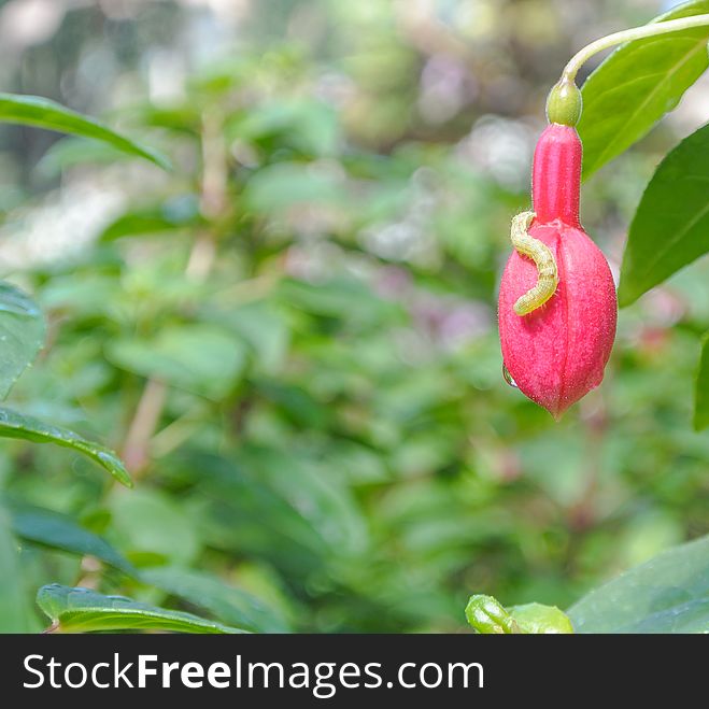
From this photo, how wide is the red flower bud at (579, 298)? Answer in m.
That'd be about 0.012 meters.
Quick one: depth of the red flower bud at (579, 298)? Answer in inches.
Approximately 6.8 inches.
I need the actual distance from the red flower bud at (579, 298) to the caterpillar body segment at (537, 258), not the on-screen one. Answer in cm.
Roughly 0.6 centimeters.
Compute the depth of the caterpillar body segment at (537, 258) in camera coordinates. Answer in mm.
175 millimeters from the camera.
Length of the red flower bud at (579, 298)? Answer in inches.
It's about 1.2 inches long.
